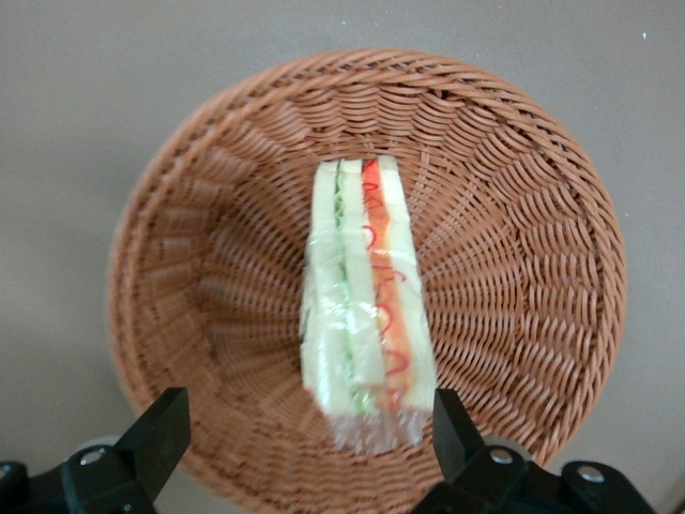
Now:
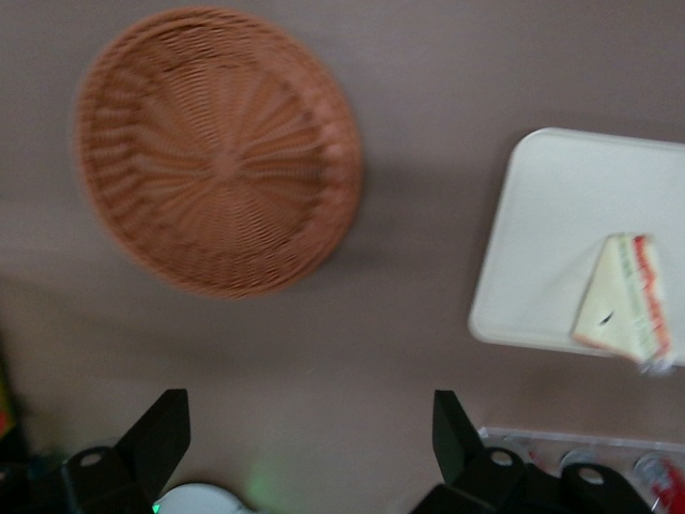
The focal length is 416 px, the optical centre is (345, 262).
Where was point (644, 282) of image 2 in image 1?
out of view
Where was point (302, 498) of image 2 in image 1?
out of view
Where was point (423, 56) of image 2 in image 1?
out of view
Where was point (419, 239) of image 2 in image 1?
hidden
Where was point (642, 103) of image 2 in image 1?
out of view
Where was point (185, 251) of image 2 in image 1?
[225, 410]
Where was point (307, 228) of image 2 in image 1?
hidden
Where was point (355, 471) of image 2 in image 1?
out of view
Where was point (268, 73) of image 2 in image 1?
[498, 205]
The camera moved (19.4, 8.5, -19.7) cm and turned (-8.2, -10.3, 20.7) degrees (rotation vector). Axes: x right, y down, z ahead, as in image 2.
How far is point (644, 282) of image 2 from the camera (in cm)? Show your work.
In image 1: out of view, so can't triangulate
Estimated depth ≈ 47.4 cm
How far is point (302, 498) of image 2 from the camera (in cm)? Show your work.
In image 1: out of view, so can't triangulate
Estimated depth ≈ 68.1 cm
